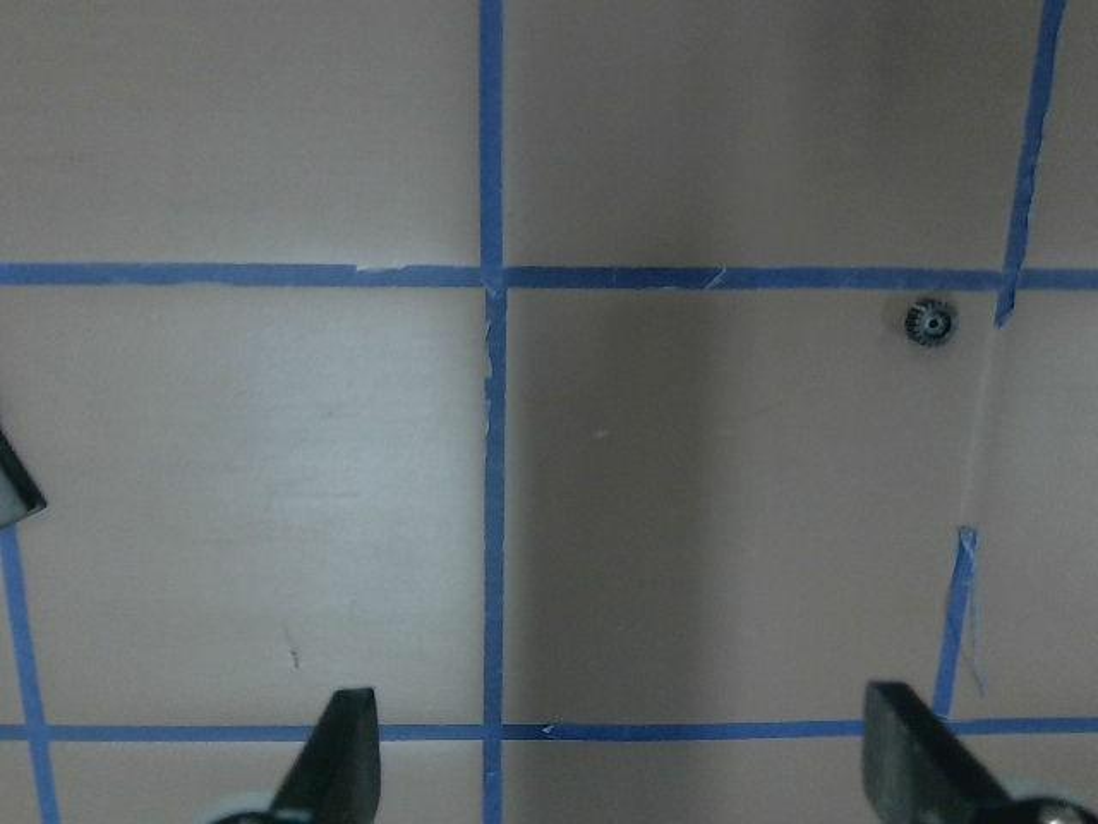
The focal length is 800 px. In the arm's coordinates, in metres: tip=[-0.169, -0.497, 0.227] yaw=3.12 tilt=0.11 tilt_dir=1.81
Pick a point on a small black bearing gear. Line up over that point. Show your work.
Small black bearing gear: pixel (932, 318)
Spot straight below the gripper: (568, 430)
Gap right in the picture ≈ 0.173 m
Gap up in the picture ≈ 0.051 m
Picture right, in the arm's axes = (cos(yaw), sin(yaw)) = (cos(3.12), sin(3.12)) = (-1.000, 0.022)
Picture up, in the arm's axes = (-sin(yaw), cos(yaw)) = (-0.022, -1.000)
Move = gap right · picture right + gap up · picture up = 0.173 · (-1.000, 0.022) + 0.051 · (-0.022, -1.000) = (-0.174, -0.047) m
Goal = tip + move = (-0.169, -0.497) + (-0.174, -0.047) = (-0.343, -0.544) m
Length of the move = √((-0.174)² + (-0.047)²) = 0.180 m
Already lined up (within 0.02 m)? 0.180 ≥ 0.02, so no
